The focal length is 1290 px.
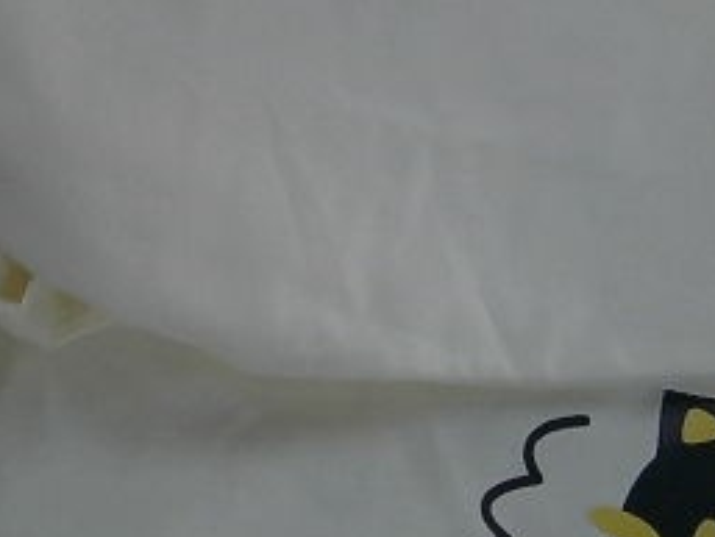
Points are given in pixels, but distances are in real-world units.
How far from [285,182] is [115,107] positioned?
45 mm

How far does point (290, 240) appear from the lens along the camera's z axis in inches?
12.30

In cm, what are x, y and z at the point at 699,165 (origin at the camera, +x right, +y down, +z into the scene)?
(9.1, -2.7, 36.3)

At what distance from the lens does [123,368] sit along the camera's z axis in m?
0.295

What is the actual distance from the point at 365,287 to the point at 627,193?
0.266 feet

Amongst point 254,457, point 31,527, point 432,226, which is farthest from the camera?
point 432,226

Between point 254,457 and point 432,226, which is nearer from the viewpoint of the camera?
point 254,457

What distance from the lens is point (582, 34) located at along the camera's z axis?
363 millimetres

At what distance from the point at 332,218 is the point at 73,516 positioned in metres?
0.096

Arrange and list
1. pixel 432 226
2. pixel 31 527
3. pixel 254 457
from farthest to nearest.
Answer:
pixel 432 226, pixel 254 457, pixel 31 527

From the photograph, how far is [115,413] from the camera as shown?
0.291 meters

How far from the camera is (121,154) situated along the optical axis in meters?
0.302

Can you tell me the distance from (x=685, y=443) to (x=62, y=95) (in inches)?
6.97

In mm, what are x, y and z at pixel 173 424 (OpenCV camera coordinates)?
(-42, 36, 295)

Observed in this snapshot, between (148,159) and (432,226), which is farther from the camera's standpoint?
(432,226)

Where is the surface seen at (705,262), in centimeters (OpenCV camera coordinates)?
(9.1, -0.1, 35.2)

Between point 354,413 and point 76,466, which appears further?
point 354,413

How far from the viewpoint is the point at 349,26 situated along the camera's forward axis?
13.34 inches

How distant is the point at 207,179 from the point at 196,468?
69mm

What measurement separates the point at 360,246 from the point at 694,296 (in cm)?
9.2

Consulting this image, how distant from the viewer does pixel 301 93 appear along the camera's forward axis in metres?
0.328

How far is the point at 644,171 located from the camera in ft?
1.170

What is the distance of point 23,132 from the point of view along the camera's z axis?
295 mm
